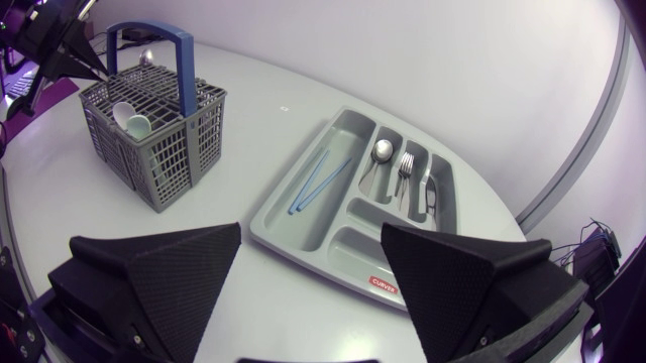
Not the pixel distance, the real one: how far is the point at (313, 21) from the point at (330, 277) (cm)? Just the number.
70.4
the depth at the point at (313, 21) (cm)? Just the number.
61.9
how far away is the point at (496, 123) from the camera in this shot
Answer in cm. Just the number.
56.2
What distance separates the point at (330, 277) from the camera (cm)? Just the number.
23.5
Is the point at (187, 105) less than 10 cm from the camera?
No
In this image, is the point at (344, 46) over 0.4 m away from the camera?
Yes
